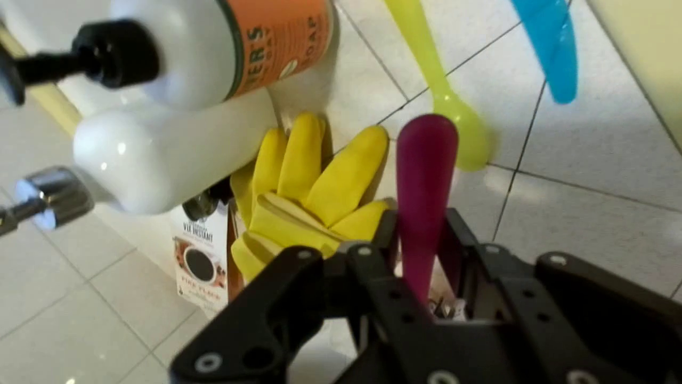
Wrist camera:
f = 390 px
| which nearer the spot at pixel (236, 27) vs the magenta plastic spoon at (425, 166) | the magenta plastic spoon at (425, 166) |
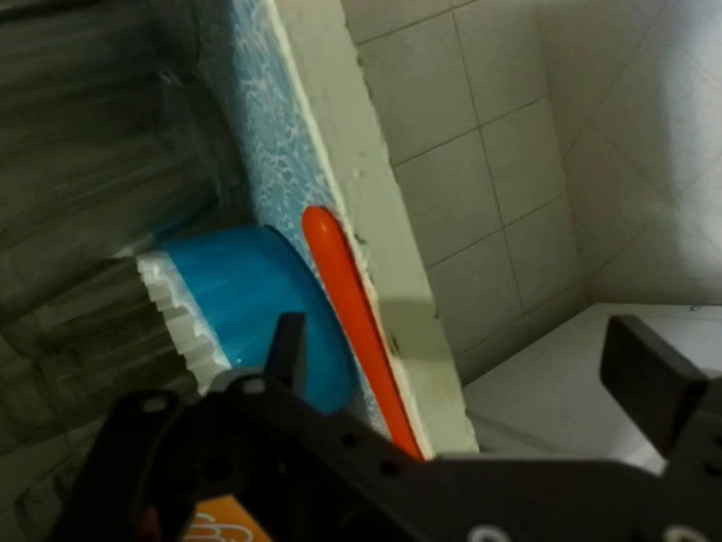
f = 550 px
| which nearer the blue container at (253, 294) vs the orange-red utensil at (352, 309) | the orange-red utensil |
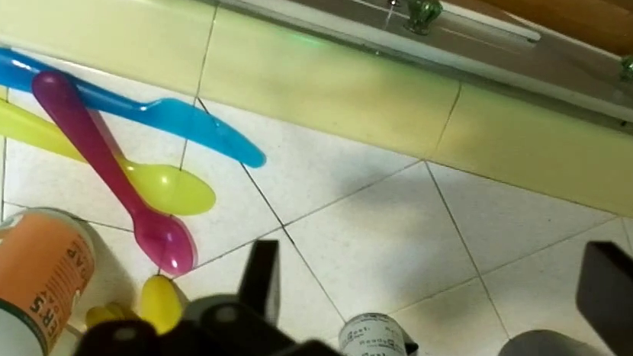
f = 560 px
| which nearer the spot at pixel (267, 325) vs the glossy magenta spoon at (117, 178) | the spot at pixel (267, 325) |
